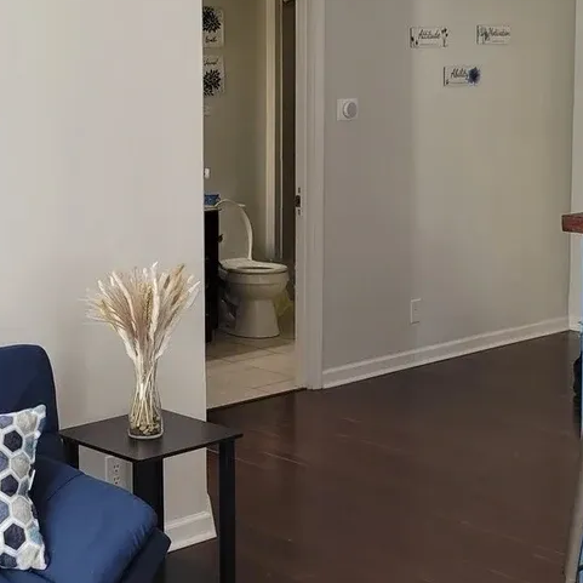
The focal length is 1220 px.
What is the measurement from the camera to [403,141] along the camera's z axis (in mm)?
6245

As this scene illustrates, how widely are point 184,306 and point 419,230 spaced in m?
3.10

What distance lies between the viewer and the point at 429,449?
16.8 ft

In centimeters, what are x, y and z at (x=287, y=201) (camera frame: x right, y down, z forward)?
(-2, -59, 797)

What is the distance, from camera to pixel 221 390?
600 centimetres

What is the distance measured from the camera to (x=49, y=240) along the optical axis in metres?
3.51

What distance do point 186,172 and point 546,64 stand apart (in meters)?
3.76

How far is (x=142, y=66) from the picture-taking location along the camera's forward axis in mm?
3654

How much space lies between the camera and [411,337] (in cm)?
650

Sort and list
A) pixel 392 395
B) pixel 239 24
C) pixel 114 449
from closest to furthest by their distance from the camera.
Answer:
pixel 114 449
pixel 392 395
pixel 239 24

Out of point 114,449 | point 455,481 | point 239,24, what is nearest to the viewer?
point 114,449

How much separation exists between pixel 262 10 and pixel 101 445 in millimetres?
5135

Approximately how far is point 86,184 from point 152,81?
39cm

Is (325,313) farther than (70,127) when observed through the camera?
Yes

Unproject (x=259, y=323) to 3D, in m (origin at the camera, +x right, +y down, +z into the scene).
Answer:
(-0.19, 0.18, 7.20)

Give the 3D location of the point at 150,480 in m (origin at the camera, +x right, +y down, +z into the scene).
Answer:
(-0.39, 0.52, 3.39)

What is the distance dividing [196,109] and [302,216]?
2147 mm

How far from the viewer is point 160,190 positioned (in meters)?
3.76

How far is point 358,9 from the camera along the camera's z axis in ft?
19.4

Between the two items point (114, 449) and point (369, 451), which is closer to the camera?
point (114, 449)

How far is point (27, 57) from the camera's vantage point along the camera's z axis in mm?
3381

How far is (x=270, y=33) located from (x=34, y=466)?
17.5ft

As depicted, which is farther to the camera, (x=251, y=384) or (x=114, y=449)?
(x=251, y=384)
